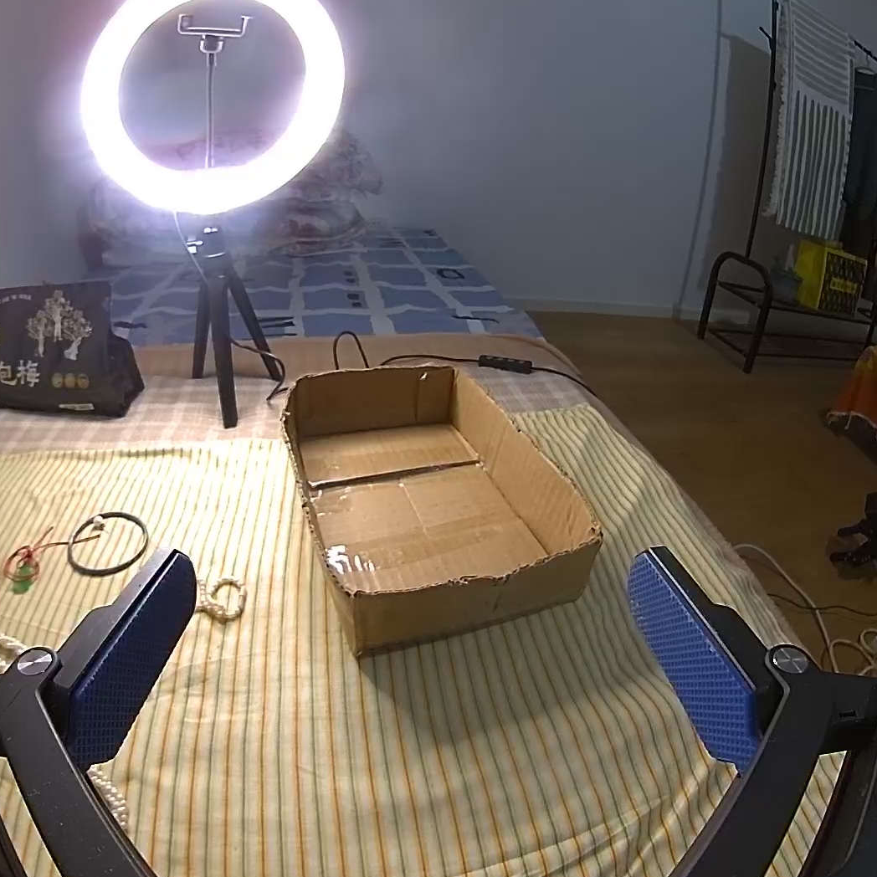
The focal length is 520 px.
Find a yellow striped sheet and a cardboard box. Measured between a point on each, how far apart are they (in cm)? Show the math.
Yellow striped sheet: at (522, 772), depth: about 21.5 cm
Cardboard box: at (443, 523), depth: about 38.9 cm
Gap across the image: about 10.7 cm
Depth gap = 38.9 - 21.5 = 17.4 cm
Distance = sqrt(gap across the image^2 + depth gap^2) = sqrt(10.7^2 + 17.4^2) = 20.4 cm
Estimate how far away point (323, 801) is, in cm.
19.9
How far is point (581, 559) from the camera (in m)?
0.29
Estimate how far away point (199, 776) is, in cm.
20.0
